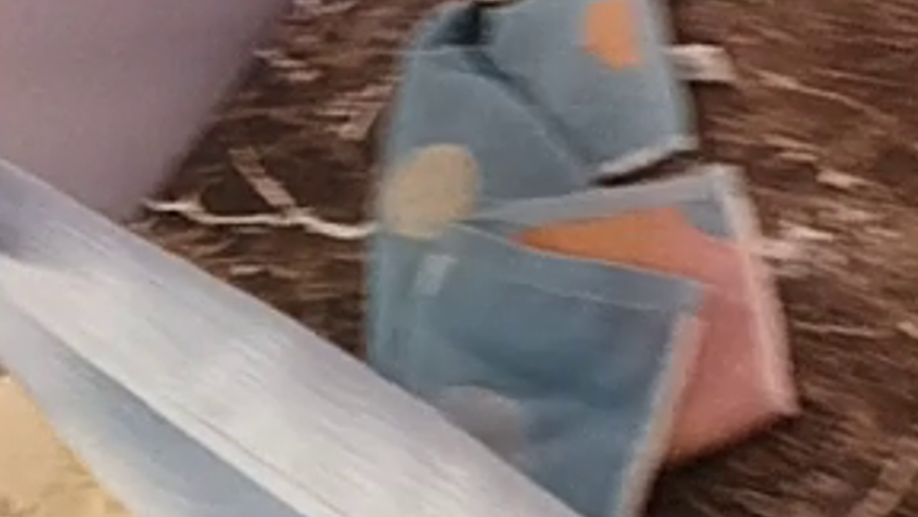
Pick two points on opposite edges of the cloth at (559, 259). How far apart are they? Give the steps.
Actual size ≈ 17.1 cm
Opposite edges: (366, 344), (740, 180)
Apparent size = √((740 − 366)² + (344 − 180)²) = 408 px
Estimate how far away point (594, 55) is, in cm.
47.5
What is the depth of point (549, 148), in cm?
46.0
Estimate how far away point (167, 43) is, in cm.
69.4
